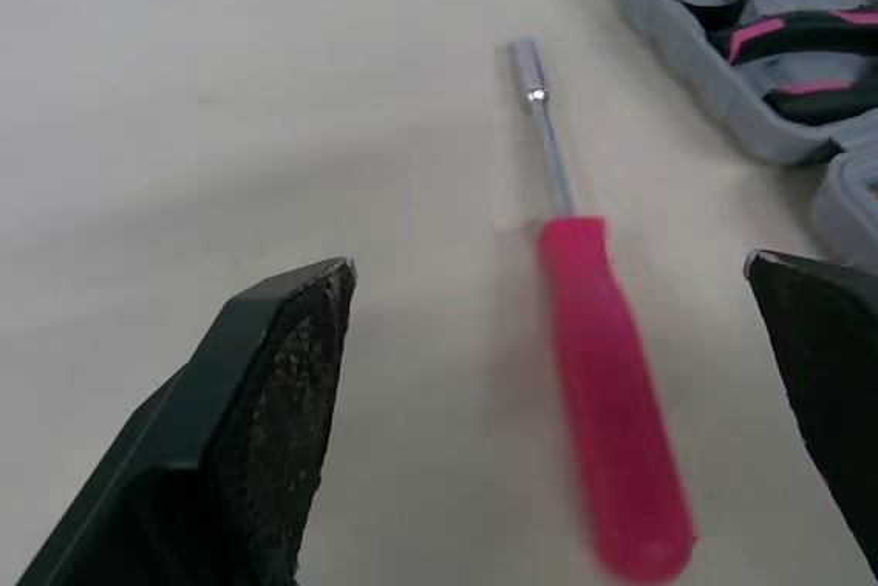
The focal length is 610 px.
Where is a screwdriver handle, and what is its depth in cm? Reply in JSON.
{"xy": [637, 501], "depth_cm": 12.0}
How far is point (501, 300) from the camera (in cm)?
15.5
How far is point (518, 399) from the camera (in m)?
0.14
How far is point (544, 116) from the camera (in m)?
0.20
